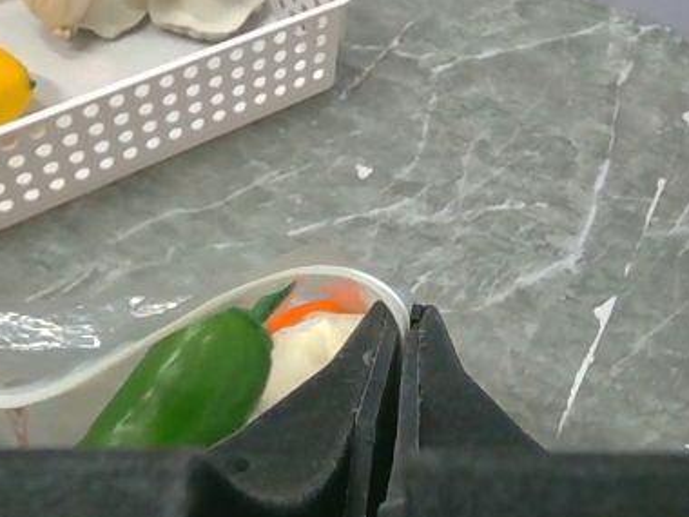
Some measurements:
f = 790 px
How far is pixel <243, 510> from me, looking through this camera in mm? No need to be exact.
I'd say 43 mm.

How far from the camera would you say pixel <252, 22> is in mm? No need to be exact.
About 580 mm from the camera.

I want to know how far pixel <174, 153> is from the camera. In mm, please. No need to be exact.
Its depth is about 509 mm.

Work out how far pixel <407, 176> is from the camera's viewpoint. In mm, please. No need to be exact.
Roughly 515 mm from the viewpoint.

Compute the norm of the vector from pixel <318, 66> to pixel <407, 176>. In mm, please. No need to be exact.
Around 95 mm.

